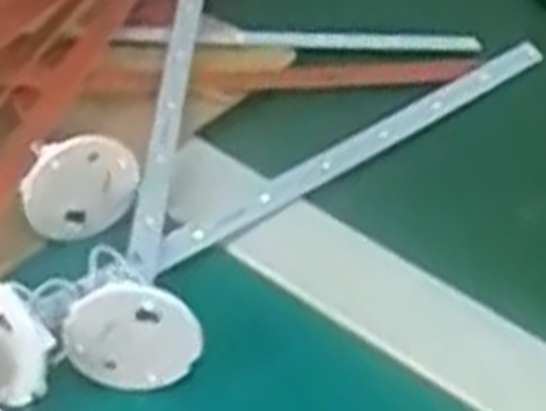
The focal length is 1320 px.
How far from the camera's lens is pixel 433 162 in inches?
19.64

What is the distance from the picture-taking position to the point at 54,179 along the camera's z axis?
1.366ft

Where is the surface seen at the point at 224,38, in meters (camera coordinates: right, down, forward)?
(-0.020, -0.067, 0.530)

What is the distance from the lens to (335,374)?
1.286 ft

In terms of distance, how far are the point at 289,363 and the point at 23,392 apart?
0.079 meters

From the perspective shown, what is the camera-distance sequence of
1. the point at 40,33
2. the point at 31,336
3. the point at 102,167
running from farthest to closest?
1. the point at 40,33
2. the point at 102,167
3. the point at 31,336

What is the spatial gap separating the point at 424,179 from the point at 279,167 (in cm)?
5.7

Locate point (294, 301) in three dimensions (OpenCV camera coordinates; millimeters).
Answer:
(6, 29, 403)

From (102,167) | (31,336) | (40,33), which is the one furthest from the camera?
(40,33)

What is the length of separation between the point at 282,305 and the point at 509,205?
128 mm

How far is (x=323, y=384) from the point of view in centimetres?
39.1

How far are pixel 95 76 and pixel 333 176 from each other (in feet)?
0.309

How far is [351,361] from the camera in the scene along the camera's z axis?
39.4 cm

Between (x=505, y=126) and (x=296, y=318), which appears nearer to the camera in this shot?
(x=296, y=318)

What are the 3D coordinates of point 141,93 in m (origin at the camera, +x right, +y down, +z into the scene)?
(-0.050, -0.042, 0.499)

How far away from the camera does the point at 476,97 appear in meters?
0.540

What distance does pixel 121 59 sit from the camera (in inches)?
19.42

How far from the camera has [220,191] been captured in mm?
451

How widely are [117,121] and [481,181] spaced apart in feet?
0.450

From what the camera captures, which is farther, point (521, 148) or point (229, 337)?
point (521, 148)

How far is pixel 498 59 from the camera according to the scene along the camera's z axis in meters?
0.558

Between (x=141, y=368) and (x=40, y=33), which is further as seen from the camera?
(x=40, y=33)

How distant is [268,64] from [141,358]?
0.175 meters
